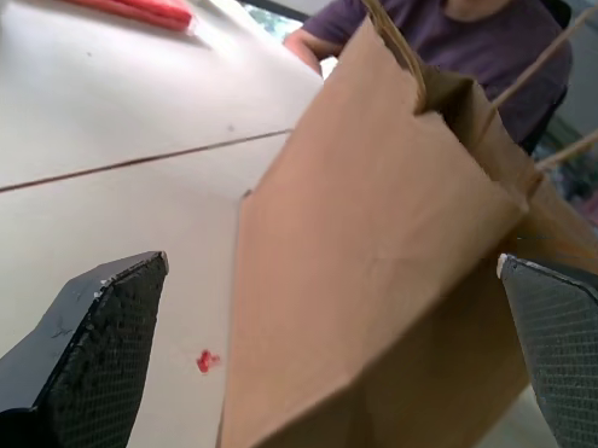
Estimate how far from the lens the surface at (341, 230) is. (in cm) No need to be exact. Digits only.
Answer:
20
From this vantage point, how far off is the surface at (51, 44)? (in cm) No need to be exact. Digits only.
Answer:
36
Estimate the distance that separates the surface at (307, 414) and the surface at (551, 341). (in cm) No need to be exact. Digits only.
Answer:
10
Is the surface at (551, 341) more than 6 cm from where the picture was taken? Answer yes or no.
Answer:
Yes
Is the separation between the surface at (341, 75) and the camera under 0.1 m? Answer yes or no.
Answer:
No
